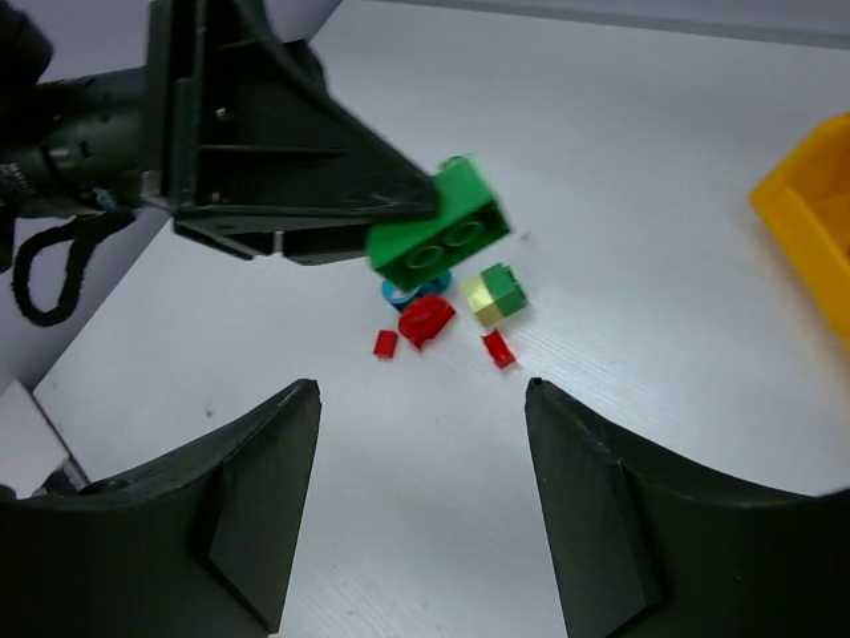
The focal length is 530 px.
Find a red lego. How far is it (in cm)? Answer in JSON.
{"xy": [429, 313], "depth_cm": 44.6}
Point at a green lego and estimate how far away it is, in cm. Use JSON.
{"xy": [412, 253], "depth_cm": 18.1}
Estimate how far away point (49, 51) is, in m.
0.202
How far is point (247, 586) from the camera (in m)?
0.093
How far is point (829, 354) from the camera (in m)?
0.335
